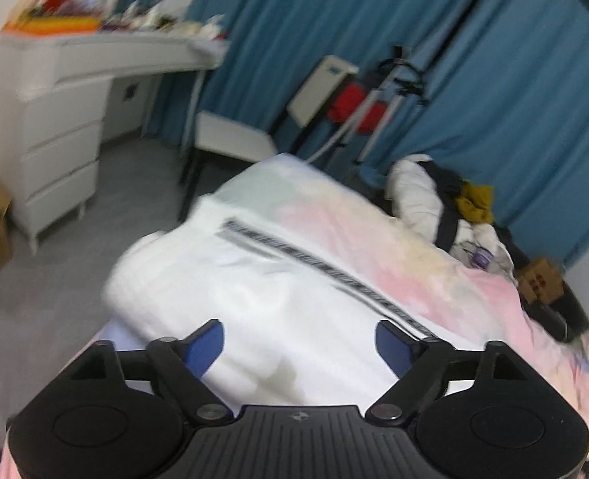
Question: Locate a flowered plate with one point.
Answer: flowered plate not found

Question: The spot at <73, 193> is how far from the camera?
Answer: 0.93 m

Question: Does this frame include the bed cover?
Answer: yes

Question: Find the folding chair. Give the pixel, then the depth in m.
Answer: <233, 137>, 1.33 m

